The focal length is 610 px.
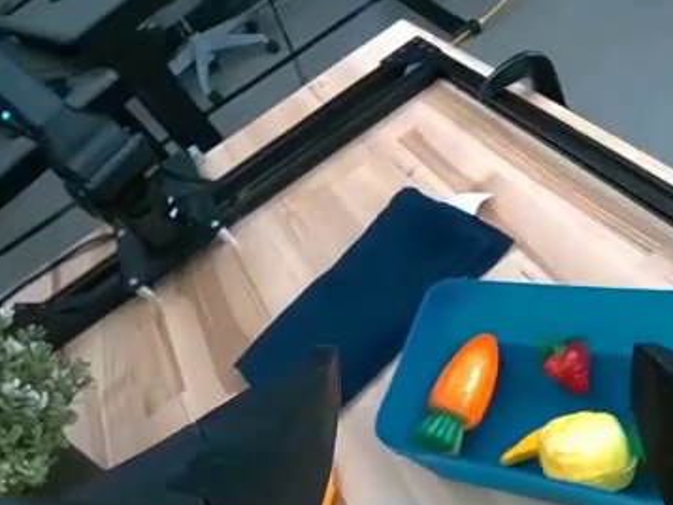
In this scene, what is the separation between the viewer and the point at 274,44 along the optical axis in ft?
10.288

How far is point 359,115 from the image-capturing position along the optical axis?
73.2cm

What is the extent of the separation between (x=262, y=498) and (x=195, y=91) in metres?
3.218

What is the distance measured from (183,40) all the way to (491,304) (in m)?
3.104

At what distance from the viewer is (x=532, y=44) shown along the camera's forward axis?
2168 mm

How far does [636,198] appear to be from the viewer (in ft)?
1.545

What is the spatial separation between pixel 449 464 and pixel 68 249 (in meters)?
0.671

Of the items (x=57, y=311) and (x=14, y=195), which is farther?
(x=14, y=195)

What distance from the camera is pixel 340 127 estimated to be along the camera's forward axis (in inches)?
28.86

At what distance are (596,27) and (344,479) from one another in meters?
2.101

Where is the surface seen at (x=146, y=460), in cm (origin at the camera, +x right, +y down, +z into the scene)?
(-2.0, 2.3, 7.0)

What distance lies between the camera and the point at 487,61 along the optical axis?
2.221 metres

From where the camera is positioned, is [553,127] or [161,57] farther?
[161,57]

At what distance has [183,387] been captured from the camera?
591 millimetres

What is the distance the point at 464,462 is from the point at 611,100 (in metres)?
1.757

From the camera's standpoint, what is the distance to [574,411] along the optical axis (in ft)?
1.255

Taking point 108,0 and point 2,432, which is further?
point 108,0

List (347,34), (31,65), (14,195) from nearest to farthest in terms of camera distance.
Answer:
(14,195) < (31,65) < (347,34)

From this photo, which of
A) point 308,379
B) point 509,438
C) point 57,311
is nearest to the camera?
point 308,379

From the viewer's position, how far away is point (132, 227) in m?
0.698

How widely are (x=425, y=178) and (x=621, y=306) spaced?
292mm

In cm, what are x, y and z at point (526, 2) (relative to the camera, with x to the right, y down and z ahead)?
(76.2, -100.0, 237.1)

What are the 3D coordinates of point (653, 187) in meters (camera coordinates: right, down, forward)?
(0.253, -0.053, 0.458)
